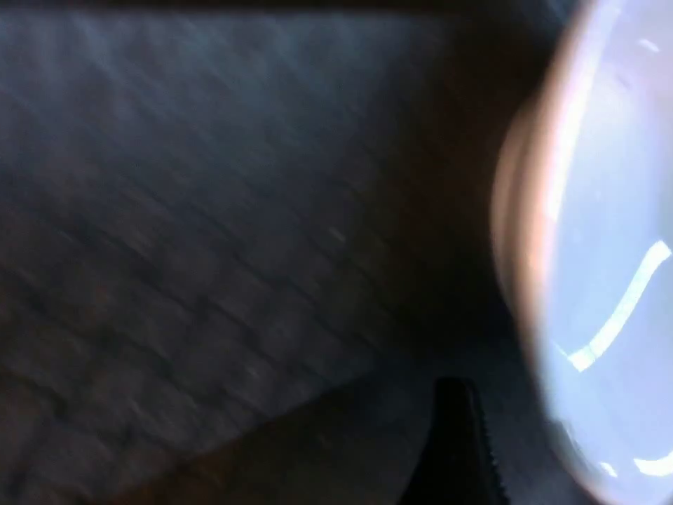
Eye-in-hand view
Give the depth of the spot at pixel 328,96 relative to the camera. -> About 107 mm.
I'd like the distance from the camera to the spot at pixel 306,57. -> About 102 mm.
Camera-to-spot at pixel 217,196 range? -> About 96 mm.
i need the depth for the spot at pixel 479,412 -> About 100 mm.
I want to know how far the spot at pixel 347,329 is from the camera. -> About 118 mm.
